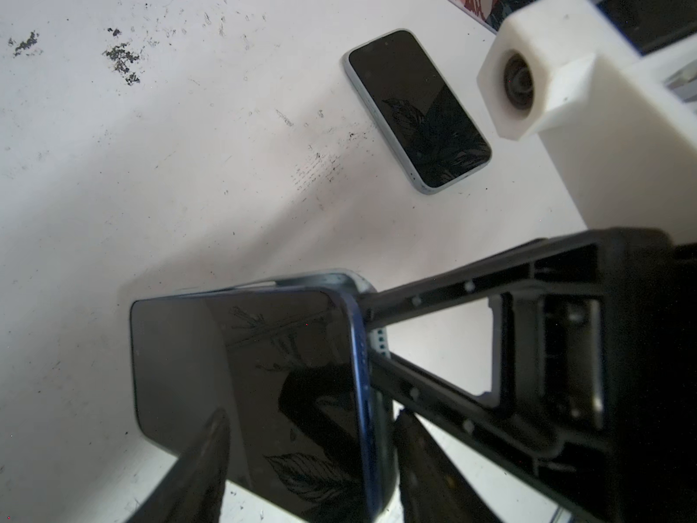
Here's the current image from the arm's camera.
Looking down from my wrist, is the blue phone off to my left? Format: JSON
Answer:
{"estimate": true}
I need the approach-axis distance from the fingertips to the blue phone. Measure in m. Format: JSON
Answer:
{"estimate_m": 0.024}
